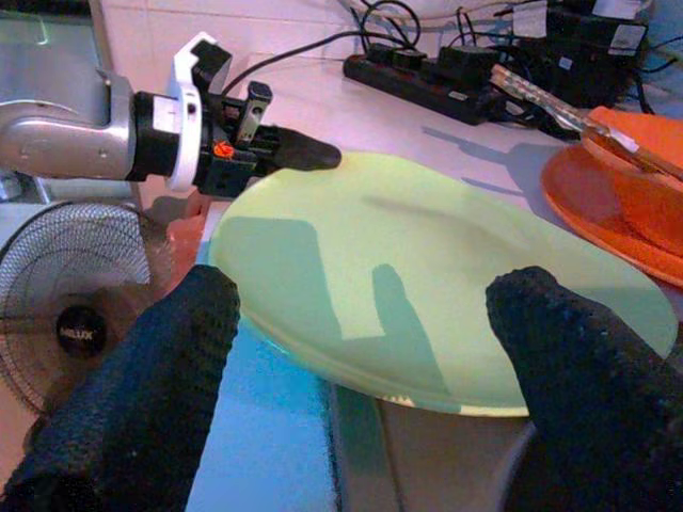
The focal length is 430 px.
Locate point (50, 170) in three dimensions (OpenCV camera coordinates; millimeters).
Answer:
(-152, -41, 225)

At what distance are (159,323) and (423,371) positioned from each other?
125 millimetres

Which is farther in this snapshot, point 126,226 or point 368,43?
point 126,226

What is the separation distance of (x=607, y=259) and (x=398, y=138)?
249 millimetres

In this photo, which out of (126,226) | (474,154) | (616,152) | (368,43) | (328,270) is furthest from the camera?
(126,226)

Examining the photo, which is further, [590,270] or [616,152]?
[616,152]

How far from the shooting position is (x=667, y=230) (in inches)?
10.16

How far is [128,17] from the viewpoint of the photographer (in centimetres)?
67.9

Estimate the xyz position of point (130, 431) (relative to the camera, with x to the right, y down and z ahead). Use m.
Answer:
(-0.028, 0.025, 0.057)

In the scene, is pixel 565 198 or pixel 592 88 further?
pixel 592 88

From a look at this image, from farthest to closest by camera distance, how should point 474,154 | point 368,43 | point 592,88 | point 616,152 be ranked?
1. point 368,43
2. point 592,88
3. point 474,154
4. point 616,152

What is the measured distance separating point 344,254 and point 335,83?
42.8 centimetres

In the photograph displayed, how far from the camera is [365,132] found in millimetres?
444

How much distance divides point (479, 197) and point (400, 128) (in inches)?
7.45

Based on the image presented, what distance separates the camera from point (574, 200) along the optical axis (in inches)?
12.54

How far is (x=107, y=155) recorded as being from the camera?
23.1 centimetres

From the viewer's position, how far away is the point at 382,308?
0.199 metres

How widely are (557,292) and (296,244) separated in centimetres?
16.2

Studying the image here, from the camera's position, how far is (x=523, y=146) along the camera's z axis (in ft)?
1.458

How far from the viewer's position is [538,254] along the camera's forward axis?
0.251 meters

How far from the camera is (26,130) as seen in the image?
20.7cm

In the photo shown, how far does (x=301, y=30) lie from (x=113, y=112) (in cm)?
52.7

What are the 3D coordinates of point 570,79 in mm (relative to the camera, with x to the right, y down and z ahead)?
(306, -221, 554)
